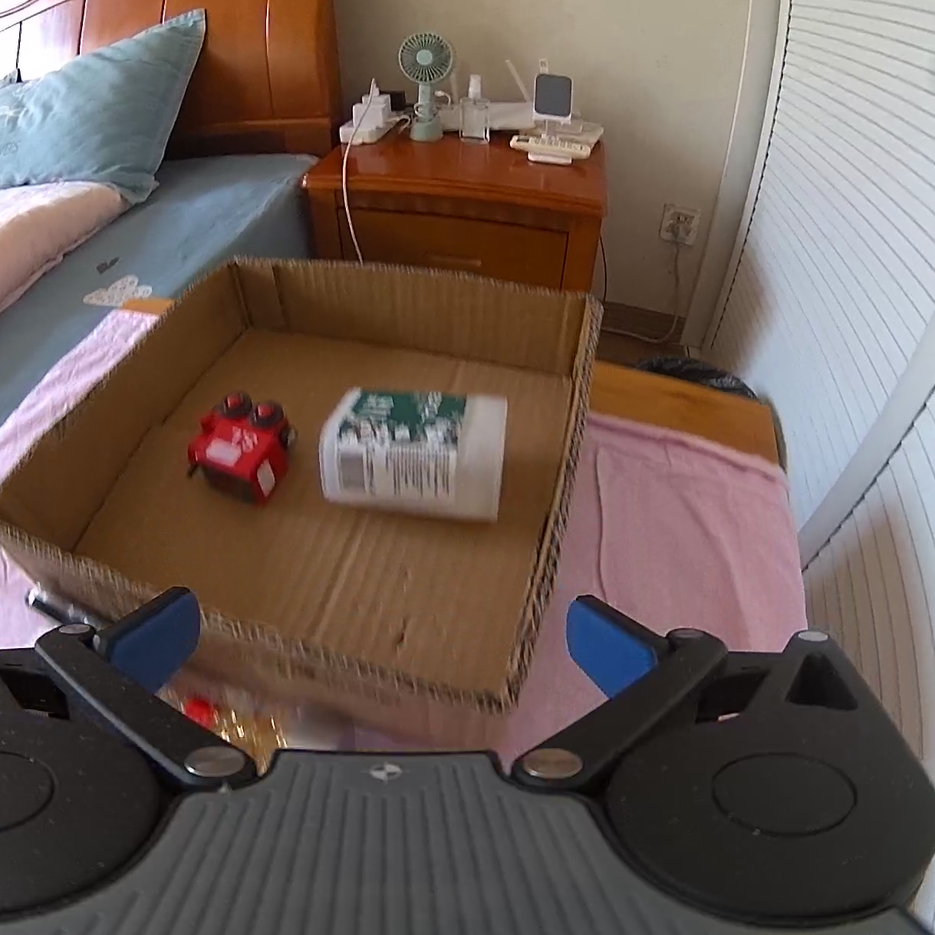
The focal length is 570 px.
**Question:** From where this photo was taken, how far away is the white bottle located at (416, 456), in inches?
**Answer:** 9.8 in

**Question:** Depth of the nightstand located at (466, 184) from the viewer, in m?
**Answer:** 0.771 m

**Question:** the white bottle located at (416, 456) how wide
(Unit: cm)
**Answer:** 8.3 cm

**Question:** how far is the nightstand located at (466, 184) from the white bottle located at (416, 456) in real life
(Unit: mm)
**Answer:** 673 mm

